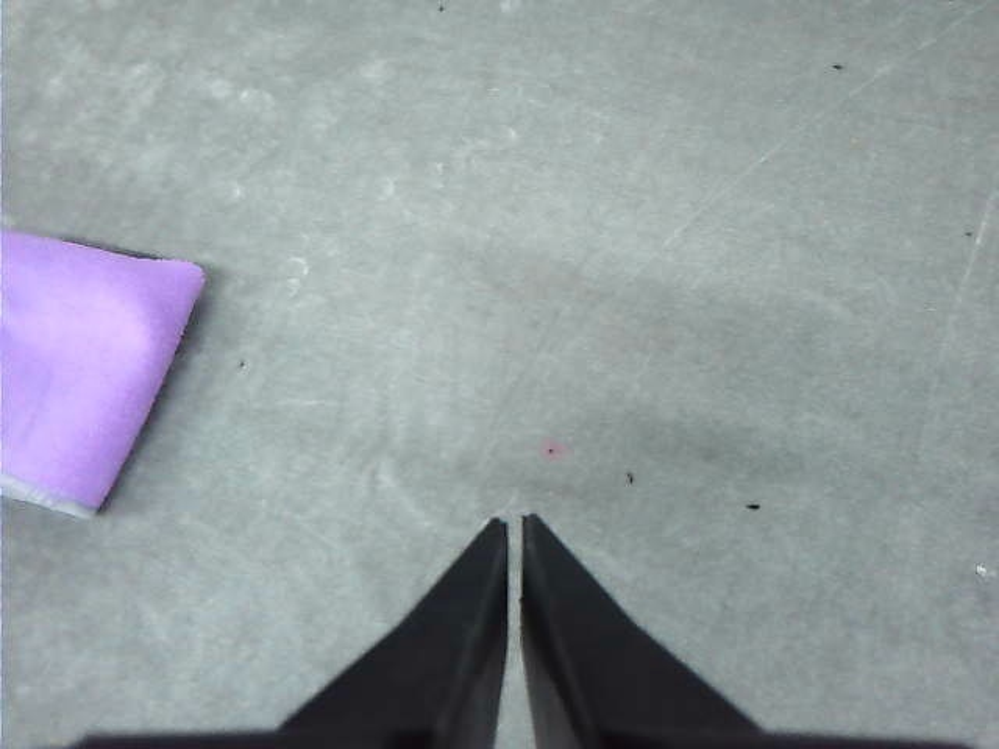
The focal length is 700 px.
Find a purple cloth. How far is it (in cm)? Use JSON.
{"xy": [95, 319], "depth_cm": 32.3}
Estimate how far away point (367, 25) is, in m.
0.418
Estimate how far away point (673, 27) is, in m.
0.399
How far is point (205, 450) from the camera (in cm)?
33.3
